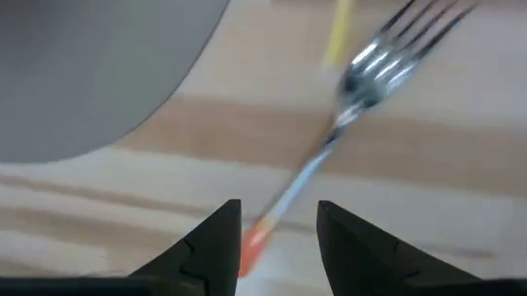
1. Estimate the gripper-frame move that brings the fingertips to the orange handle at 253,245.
left 8 millimeters, down 74 millimeters, forward 84 millimeters
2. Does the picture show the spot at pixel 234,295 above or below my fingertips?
below
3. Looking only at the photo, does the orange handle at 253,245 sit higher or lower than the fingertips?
lower
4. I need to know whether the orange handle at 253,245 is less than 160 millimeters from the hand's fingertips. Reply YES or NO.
YES
